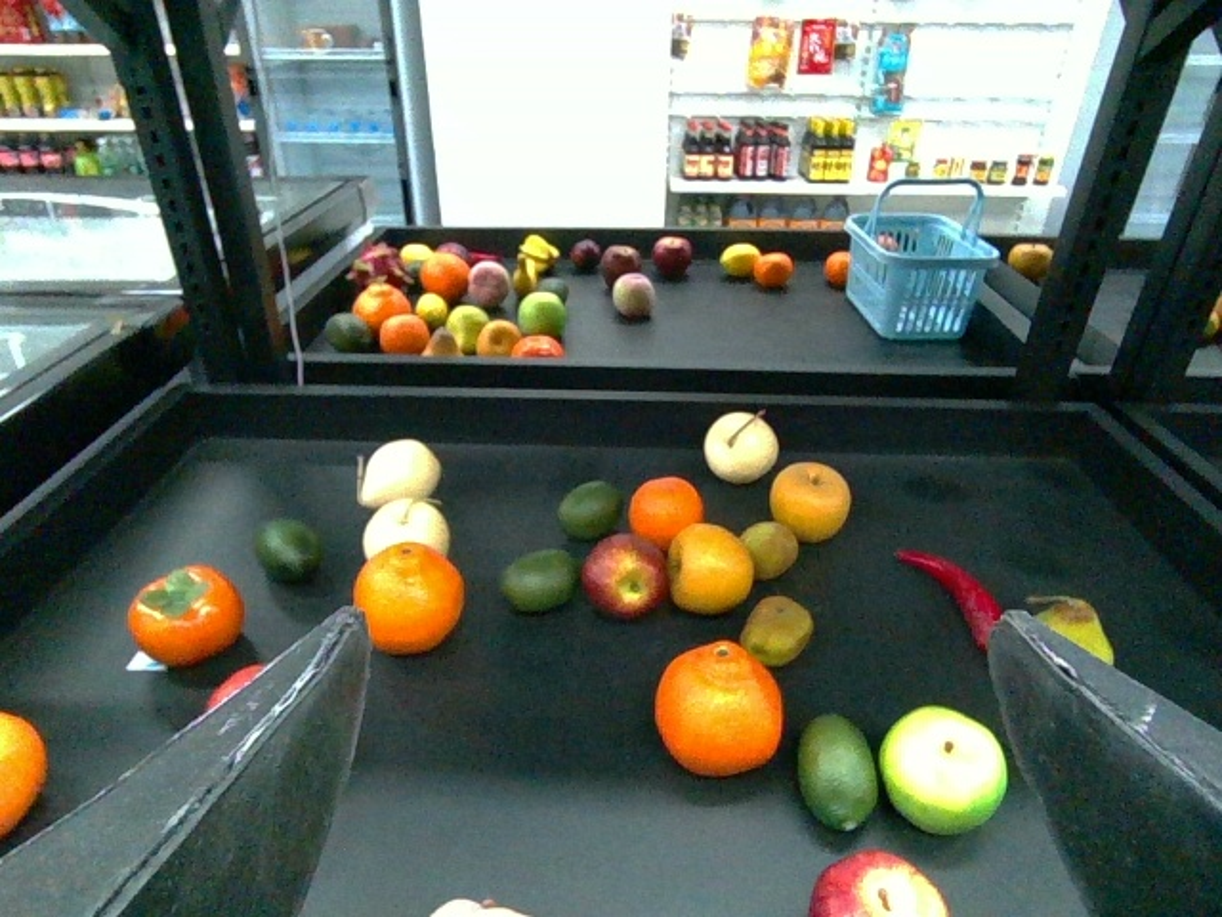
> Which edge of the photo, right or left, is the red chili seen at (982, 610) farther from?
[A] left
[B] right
[A] left
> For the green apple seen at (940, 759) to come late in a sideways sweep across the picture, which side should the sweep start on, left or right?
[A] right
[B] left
[B] left
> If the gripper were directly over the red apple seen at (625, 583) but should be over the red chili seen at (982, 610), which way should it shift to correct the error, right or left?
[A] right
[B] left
[A] right
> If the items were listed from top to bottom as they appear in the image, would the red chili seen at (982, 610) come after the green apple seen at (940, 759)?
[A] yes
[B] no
[B] no
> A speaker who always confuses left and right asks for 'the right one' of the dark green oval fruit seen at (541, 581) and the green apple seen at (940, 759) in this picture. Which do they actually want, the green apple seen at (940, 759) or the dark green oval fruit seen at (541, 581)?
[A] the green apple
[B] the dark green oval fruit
[B] the dark green oval fruit
